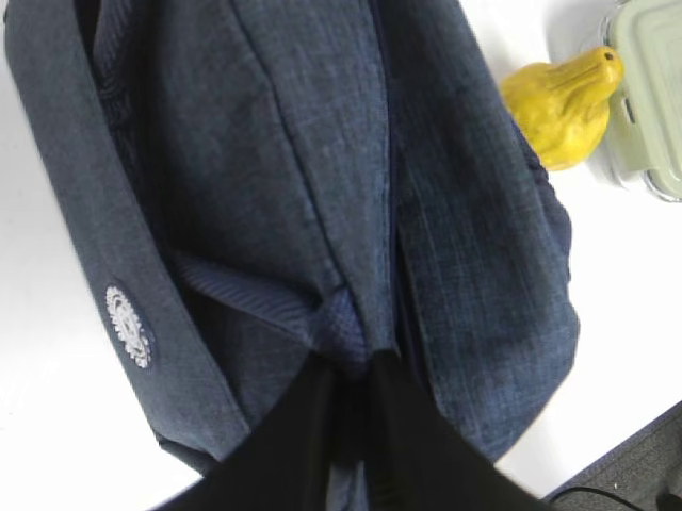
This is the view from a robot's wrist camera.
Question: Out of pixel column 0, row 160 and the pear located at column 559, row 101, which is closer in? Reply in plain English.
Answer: Of the pear located at column 559, row 101 and pixel column 0, row 160, the one nearer the lens is pixel column 0, row 160.

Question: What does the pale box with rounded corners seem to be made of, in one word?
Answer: Plastic

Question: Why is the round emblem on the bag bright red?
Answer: The round emblem is actually white, not red.

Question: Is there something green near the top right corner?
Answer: Yes, there is.

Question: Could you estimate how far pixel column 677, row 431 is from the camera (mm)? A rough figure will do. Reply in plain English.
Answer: The distance between the camera and pixel column 677, row 431 comes out to 1387 mm.

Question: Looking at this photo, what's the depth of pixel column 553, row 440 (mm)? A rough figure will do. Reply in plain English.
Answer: The distance between the lens and pixel column 553, row 440 is 357 mm.

